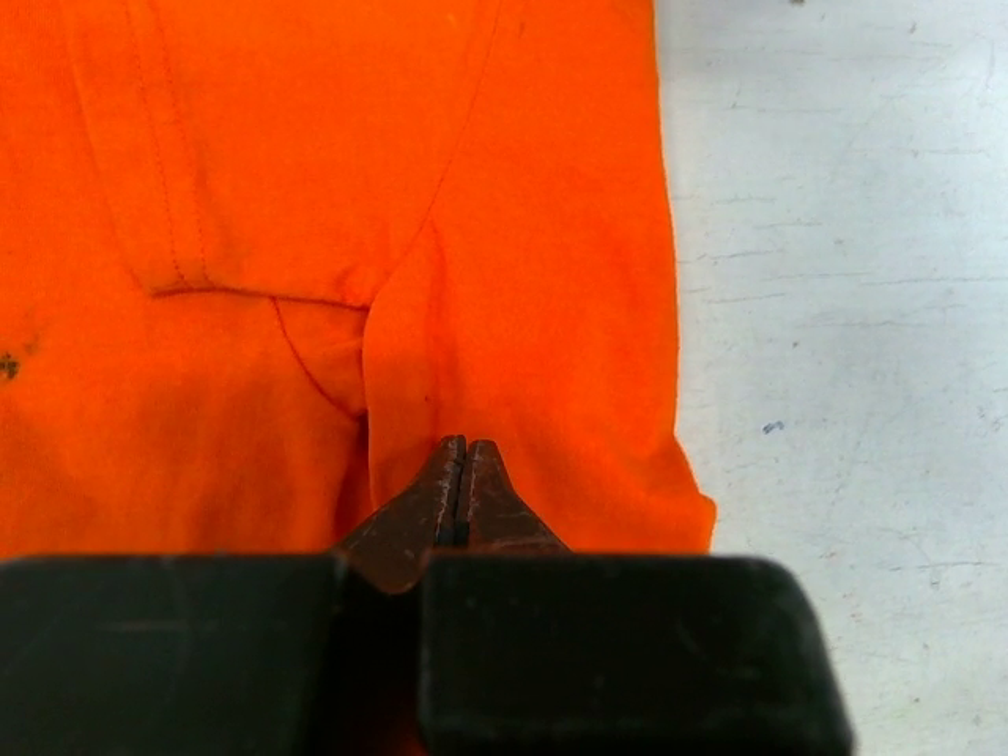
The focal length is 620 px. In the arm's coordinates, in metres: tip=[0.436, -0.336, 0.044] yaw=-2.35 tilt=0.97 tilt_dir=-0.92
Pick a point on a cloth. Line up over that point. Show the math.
Cloth: at (320, 237)
Spot straight below the gripper: (457, 450)
Gap right in the picture ≈ -0.038 m
Gap up in the picture ≈ 0.055 m
Picture right, in the arm's axes = (cos(yaw), sin(yaw)) = (cos(-2.35), sin(-2.35)) = (-0.703, -0.711)
Picture up, in the arm's axes = (-sin(yaw), cos(yaw)) = (0.711, -0.703)
Move = gap right × picture right + gap up × picture up = -0.038 × (-0.703, -0.711) + 0.055 × (0.711, -0.703) = (0.066, -0.012) m
New position = tip + move = (0.436, -0.336) + (0.066, -0.012) = (0.502, -0.348) m
Distance to move = √(0.066² + (-0.012)²) = 0.067 m
Lined up before the move (within 0.02 m)? 0.067 ≥ 0.02, so no
